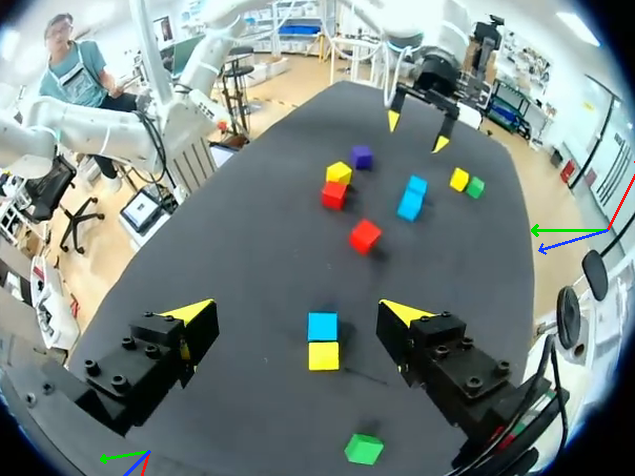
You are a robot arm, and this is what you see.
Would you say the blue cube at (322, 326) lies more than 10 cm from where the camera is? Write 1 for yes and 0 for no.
1
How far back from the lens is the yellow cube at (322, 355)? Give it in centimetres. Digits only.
20.8
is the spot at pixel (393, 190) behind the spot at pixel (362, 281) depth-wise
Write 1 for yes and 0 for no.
1
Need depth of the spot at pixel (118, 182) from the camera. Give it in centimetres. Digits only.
87.9
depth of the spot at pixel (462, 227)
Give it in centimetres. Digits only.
33.8
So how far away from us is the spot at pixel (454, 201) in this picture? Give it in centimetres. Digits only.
37.1
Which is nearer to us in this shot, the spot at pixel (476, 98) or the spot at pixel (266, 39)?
spot at pixel (476, 98)
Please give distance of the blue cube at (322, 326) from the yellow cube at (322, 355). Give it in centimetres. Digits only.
3.3
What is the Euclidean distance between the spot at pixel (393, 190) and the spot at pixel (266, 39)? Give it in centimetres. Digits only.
462.1
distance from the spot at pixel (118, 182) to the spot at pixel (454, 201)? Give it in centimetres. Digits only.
154.0
